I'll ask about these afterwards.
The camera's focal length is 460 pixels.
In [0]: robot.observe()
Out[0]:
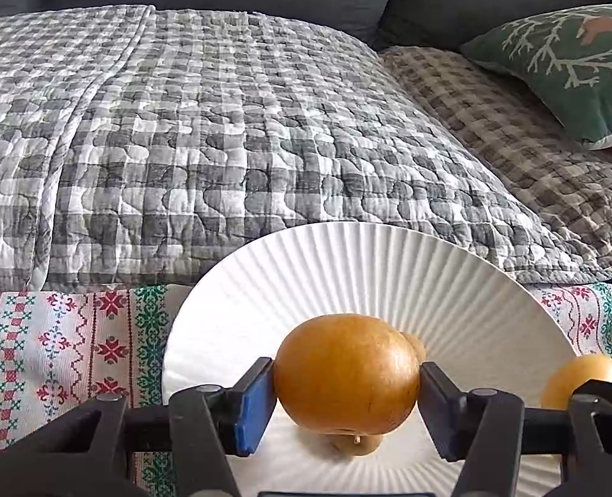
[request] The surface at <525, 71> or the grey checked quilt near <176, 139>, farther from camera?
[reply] surface at <525, 71>
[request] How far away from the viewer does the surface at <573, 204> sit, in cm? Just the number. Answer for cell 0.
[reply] 34.8
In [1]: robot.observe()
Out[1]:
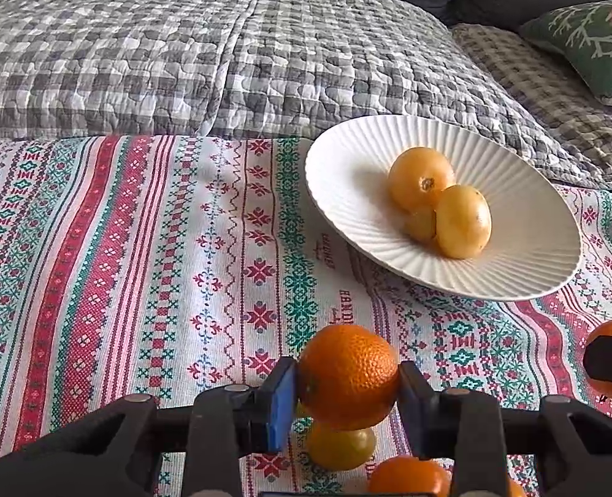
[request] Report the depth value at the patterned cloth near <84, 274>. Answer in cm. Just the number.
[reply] 25.2
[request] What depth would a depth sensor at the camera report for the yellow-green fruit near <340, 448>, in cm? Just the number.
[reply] 19.1
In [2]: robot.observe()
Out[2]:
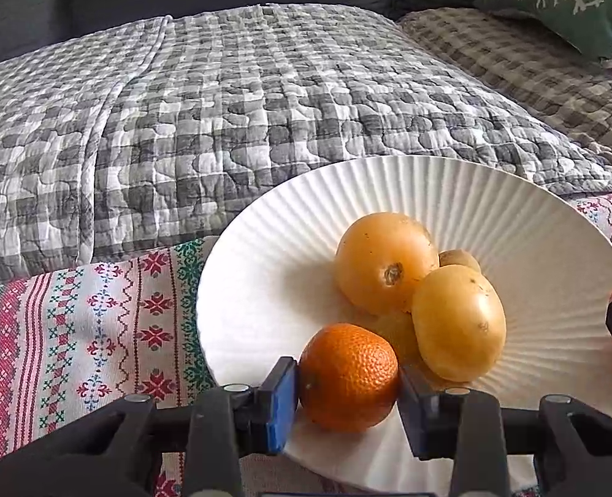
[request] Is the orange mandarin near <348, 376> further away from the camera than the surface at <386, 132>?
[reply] no
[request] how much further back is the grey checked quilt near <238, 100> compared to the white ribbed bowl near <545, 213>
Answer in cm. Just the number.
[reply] 7.7
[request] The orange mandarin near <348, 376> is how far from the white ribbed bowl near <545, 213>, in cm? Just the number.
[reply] 17.1
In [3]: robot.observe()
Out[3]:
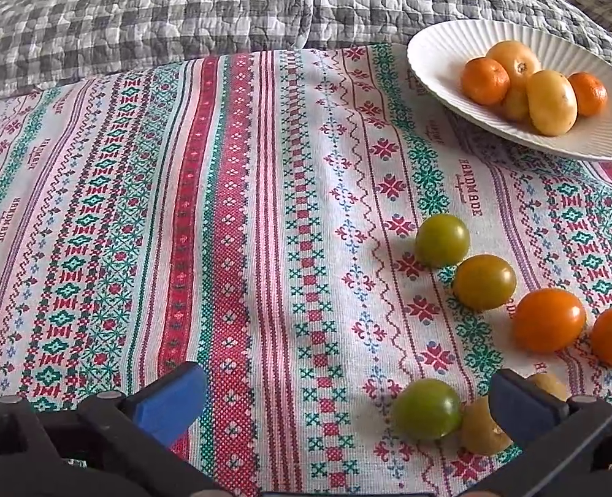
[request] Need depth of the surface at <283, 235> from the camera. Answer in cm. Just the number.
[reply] 24.7
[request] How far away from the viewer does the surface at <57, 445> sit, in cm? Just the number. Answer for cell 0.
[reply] 7.4
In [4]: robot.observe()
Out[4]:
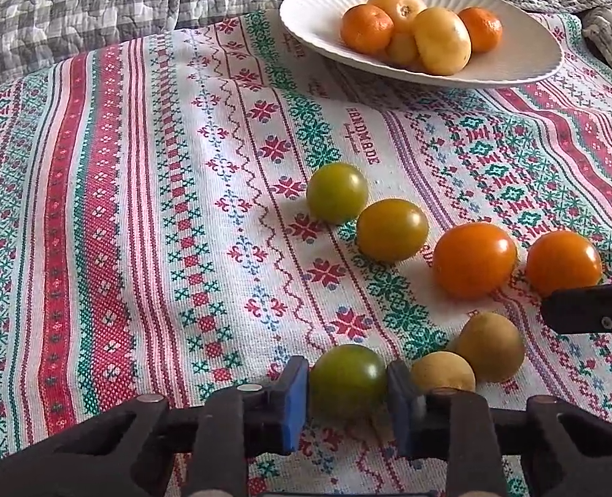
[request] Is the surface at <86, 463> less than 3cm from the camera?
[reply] no
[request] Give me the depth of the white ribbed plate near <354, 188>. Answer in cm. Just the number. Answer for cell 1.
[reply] 32.9
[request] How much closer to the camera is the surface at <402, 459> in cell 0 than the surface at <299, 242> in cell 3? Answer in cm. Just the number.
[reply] 4.5
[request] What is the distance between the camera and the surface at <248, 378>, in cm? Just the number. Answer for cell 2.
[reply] 17.0
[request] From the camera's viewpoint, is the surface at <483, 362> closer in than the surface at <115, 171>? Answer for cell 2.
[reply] yes
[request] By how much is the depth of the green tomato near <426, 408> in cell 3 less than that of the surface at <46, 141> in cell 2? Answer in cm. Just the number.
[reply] 10.9
